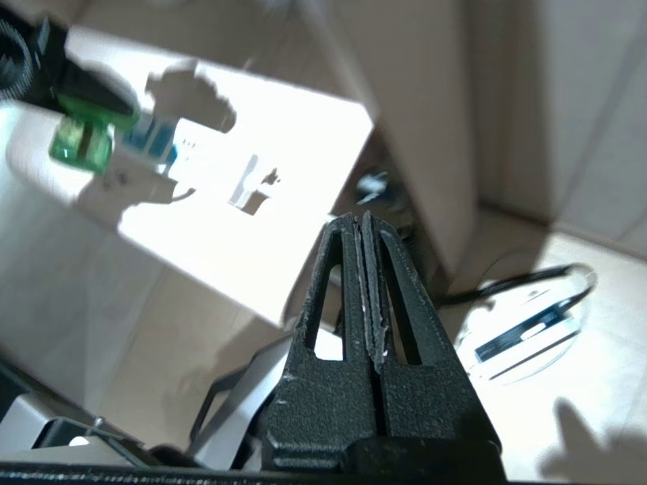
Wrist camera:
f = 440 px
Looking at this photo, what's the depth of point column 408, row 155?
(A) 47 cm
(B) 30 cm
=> A
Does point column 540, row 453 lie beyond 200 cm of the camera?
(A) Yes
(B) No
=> B
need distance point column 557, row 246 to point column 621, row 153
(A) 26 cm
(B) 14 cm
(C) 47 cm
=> C
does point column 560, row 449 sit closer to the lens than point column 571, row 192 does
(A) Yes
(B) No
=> B
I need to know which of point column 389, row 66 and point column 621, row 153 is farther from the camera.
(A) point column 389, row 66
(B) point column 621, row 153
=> B
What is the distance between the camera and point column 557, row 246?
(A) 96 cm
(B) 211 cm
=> A
